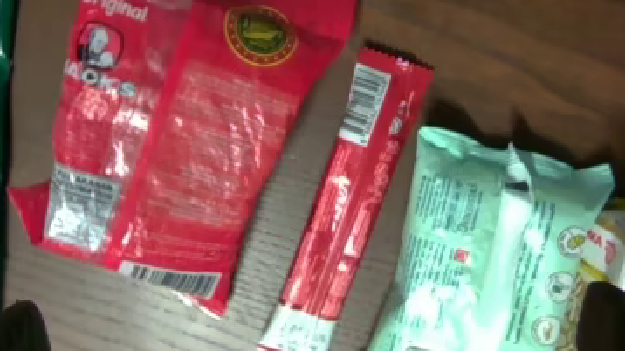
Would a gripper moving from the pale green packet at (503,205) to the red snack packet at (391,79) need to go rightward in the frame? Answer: no
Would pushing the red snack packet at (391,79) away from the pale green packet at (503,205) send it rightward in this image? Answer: no
